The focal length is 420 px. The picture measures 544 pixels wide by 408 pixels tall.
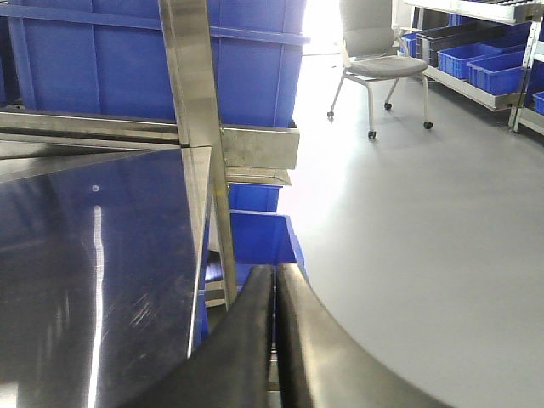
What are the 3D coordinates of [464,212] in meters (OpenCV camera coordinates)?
(0.877, 0.093, 1.941)

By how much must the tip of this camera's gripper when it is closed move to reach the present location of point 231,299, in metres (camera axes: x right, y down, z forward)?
(-0.078, 0.173, 0.670)

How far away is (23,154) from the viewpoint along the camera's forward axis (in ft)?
2.105

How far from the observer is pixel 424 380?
3.801 feet

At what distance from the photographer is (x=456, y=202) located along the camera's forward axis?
6.612ft

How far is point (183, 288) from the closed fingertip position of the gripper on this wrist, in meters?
0.247

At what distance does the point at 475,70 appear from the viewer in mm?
2968

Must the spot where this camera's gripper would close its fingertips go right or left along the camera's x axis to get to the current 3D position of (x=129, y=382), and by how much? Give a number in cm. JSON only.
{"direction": "left", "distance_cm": 9.2}

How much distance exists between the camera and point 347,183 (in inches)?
88.58

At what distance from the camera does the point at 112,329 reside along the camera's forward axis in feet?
1.020

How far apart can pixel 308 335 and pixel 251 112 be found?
0.680 metres

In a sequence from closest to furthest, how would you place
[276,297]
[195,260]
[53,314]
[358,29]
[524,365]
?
[276,297]
[53,314]
[195,260]
[524,365]
[358,29]

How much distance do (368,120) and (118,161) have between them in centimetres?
275.3

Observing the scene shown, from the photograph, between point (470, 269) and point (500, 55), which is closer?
point (470, 269)

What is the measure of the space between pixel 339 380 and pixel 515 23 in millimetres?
3113

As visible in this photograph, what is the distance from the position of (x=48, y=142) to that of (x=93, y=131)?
0.214ft

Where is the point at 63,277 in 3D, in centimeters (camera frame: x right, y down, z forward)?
(-18.3, 7.5, 36.9)

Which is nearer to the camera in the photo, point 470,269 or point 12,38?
point 12,38

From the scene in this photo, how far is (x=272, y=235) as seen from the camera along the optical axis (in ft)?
4.164

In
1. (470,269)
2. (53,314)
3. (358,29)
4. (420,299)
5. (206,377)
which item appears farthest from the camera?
(358,29)

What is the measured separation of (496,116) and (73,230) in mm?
3253

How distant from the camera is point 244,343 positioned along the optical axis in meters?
0.077

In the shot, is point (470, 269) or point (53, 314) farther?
point (470, 269)

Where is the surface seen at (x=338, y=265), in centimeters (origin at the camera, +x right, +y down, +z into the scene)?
(25.4, 28.7, 163.1)

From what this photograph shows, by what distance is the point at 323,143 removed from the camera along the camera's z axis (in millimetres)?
2778

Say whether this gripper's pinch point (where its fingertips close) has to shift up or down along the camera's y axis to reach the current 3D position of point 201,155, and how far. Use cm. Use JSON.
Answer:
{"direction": "up", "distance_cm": 8.3}

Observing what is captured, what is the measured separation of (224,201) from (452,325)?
3.259 feet
